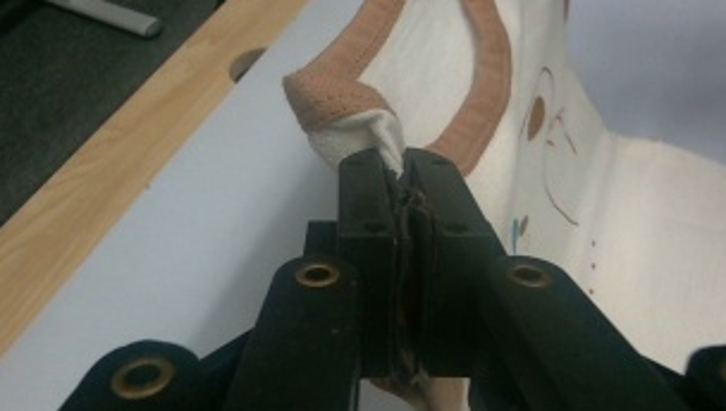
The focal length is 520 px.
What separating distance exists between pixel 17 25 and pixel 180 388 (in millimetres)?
2007

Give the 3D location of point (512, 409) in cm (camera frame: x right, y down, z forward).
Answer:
(1.8, 2.5, 6.5)

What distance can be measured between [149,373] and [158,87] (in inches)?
17.03

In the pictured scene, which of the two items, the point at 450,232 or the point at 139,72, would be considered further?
the point at 139,72

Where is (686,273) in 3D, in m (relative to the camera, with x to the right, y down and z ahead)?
(0.174, 0.036, 0.286)

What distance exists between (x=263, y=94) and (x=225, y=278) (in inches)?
6.17

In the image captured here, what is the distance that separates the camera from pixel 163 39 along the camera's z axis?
1.509 meters

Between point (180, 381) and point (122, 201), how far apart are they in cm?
35.7

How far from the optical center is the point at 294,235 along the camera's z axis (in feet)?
1.057

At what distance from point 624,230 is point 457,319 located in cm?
25.9

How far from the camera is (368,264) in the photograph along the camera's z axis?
82 millimetres

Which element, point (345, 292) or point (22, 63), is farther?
point (22, 63)

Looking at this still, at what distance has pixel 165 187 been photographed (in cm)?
35.4

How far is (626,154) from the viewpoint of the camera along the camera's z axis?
0.334 metres

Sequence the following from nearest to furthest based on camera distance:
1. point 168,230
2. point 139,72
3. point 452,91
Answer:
point 452,91, point 168,230, point 139,72

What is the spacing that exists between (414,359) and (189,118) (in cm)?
37.9

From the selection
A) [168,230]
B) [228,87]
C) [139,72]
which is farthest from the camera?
[139,72]

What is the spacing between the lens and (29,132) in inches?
52.41

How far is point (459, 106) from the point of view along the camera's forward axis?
159 millimetres

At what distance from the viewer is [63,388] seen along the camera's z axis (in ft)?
0.924

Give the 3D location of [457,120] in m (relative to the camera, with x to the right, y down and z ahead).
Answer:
(0.028, -0.026, 0.156)

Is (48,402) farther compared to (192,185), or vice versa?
(192,185)

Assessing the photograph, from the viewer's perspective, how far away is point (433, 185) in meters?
0.096
